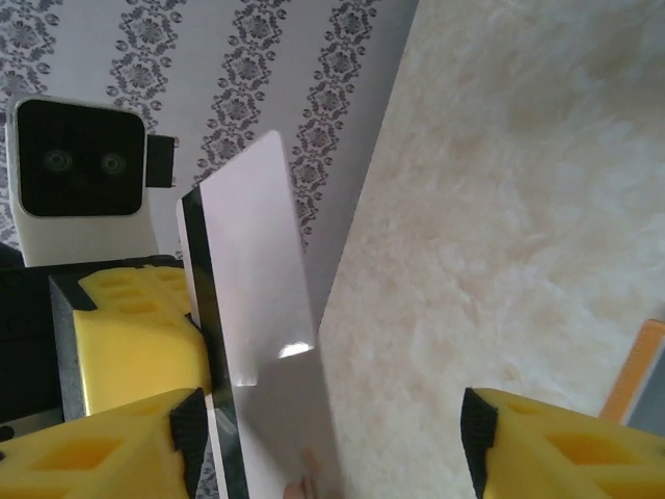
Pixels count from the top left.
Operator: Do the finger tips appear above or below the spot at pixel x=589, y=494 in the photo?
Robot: The finger tips appear above the spot at pixel x=589, y=494 in the photo.
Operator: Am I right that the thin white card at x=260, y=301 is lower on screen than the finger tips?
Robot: No.
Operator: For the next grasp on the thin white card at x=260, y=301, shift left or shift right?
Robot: Left, that's it.
